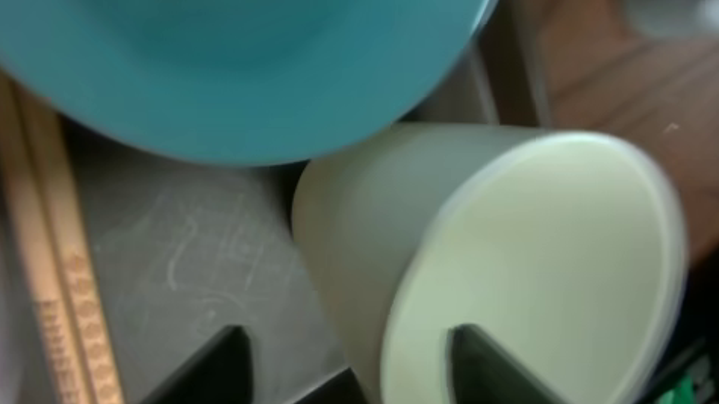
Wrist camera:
Query: Which is the closer of the two, point (365, 111) or point (138, 351)?
Result: That's point (365, 111).
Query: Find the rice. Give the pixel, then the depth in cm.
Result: I can't find the rice in this picture.
Query: In this picture, how far from the camera is point (70, 135) (cm)?
Result: Roughly 12.9 centimeters.
